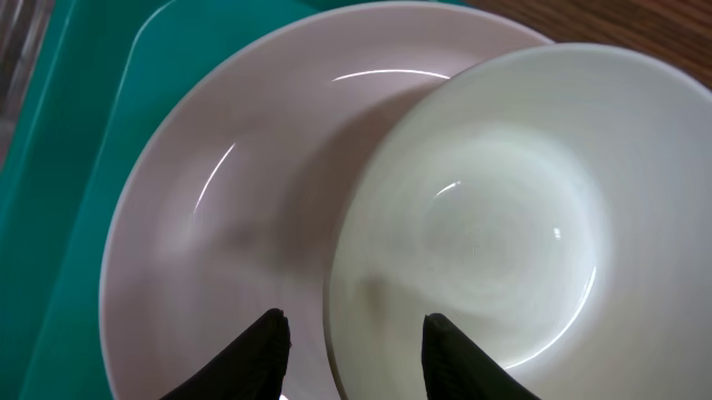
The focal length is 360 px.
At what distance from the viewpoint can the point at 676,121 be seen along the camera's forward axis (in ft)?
0.30

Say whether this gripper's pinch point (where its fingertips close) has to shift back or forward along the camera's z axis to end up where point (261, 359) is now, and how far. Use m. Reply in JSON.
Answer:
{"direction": "back", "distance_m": 0.024}

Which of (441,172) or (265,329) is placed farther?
(441,172)

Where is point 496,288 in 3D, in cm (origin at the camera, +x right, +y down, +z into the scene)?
(5.2, 3.2, 13.4)

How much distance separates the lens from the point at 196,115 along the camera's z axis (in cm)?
10.8

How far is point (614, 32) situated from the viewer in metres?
0.14

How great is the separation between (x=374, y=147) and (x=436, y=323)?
6.4cm

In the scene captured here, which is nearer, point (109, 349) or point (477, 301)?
point (109, 349)

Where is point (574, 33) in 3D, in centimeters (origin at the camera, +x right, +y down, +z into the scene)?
(8.5, -6.5, 14.0)

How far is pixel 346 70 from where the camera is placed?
117mm

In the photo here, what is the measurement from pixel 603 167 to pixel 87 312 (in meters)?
0.18

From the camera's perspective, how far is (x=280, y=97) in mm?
117

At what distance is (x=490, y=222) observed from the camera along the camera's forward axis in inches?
5.21

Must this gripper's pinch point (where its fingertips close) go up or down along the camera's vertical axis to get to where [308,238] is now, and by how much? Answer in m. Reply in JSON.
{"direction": "up", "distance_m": 0.021}

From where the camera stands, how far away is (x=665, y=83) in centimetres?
8.7

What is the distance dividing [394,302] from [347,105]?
0.233 feet

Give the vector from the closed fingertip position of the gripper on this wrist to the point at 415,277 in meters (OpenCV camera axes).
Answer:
(0.022, -0.006, 0.035)

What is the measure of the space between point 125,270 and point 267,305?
46 mm

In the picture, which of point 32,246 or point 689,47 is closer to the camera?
point 32,246

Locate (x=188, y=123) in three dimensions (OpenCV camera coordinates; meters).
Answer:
(-0.051, -0.023, 0.109)

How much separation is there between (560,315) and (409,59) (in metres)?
0.11

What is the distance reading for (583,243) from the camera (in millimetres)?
133

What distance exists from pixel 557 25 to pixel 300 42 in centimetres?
10.2

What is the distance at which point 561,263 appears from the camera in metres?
0.14

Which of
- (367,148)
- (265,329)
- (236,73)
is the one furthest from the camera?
(367,148)

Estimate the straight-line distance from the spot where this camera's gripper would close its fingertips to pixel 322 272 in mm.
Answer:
38

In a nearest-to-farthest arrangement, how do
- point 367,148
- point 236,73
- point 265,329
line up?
1. point 265,329
2. point 236,73
3. point 367,148
